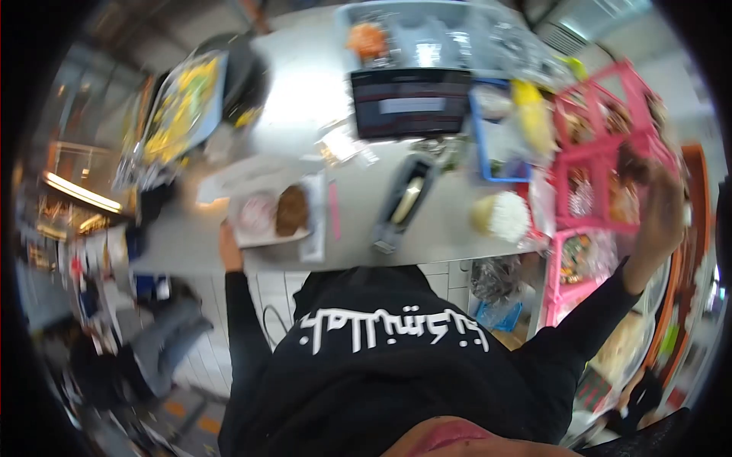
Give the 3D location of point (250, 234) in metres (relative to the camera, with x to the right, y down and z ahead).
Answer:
(-0.277, -0.001, 0.471)

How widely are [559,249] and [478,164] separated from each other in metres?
0.320

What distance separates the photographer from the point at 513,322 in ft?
3.914

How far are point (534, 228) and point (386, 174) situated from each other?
0.389 meters

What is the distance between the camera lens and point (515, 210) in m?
0.425

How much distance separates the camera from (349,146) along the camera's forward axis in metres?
0.485

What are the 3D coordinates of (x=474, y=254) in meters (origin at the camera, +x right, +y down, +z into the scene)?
(0.372, 0.072, 0.823)

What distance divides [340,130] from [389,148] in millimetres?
118

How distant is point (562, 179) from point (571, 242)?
17.9cm

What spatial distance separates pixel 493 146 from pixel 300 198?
448 millimetres

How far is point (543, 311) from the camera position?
55.2 cm

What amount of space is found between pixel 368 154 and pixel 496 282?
3.319ft

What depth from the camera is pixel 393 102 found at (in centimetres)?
41.7

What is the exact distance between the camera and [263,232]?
484 mm

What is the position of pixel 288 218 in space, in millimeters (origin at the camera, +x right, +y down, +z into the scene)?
(-190, -36, 493)

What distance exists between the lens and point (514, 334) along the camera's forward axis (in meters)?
1.192

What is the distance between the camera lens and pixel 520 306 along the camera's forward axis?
1.189 metres

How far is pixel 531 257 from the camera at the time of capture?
109.9 centimetres
